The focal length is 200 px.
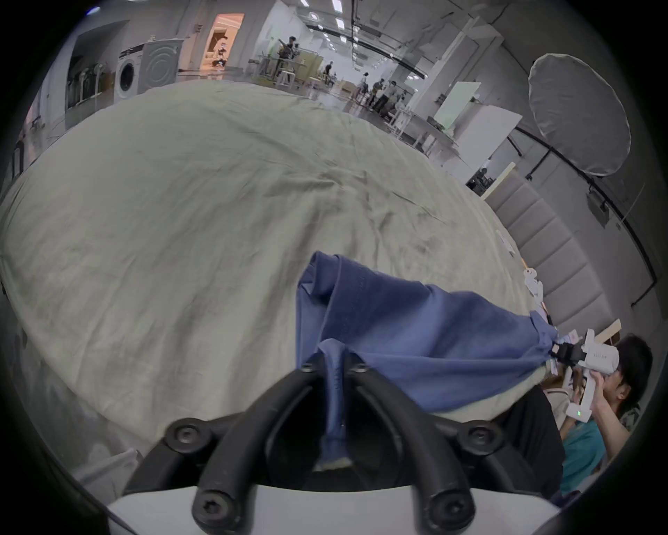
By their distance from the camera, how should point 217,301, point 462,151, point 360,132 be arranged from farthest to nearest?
point 462,151, point 360,132, point 217,301

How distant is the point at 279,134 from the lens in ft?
0.974

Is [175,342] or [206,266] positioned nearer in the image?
[175,342]

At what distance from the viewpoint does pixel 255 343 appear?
4.50 inches

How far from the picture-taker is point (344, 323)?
13.6 cm

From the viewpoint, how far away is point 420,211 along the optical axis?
13.44 inches

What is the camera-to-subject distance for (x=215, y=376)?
9.2 centimetres

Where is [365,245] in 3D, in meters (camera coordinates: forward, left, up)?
(0.209, -0.033, 0.024)

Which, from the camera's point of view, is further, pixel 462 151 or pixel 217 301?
pixel 462 151

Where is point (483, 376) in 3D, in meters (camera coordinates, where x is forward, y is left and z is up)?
(0.146, -0.155, -0.112)

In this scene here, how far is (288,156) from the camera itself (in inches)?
10.17

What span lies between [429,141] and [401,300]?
5.053 metres

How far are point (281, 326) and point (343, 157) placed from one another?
33.0cm

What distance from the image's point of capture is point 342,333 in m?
0.135

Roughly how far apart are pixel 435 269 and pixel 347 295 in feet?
0.565

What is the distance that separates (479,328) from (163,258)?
0.296 m

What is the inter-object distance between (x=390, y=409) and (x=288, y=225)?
167mm

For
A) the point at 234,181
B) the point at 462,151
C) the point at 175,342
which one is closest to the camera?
the point at 175,342

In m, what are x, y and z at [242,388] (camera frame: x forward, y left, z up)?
(0.095, 0.054, -0.071)

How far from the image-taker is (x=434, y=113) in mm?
3937

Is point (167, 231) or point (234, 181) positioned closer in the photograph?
point (167, 231)

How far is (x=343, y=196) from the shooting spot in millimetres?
249

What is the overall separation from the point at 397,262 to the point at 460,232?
29.2 centimetres
